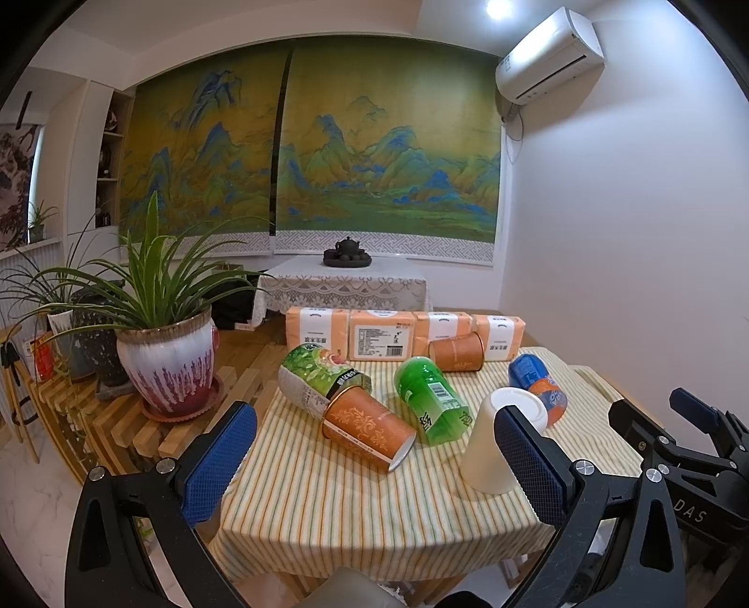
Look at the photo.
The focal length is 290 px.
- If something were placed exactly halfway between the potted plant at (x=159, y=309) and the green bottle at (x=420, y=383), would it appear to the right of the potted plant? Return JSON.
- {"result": "yes"}
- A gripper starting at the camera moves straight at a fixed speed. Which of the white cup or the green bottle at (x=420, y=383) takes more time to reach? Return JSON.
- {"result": "the green bottle"}
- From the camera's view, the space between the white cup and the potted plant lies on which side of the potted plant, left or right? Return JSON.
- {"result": "right"}
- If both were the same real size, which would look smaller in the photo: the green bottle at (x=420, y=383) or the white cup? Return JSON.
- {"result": "the green bottle"}
